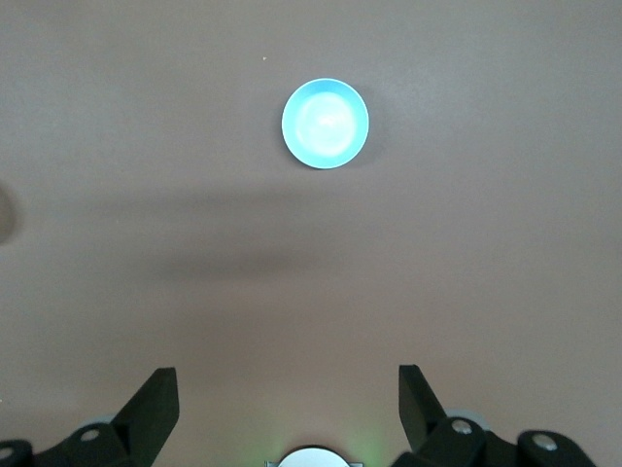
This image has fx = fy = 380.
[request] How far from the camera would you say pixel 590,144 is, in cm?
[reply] 54.5 centimeters.
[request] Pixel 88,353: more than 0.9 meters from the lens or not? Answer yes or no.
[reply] No.
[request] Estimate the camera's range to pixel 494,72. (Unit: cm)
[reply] That's 52.8 centimeters.
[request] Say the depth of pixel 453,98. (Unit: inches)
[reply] Somewhere near 21.2 inches.
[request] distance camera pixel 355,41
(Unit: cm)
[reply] 52.5 centimeters.
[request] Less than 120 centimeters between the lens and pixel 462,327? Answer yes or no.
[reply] Yes.
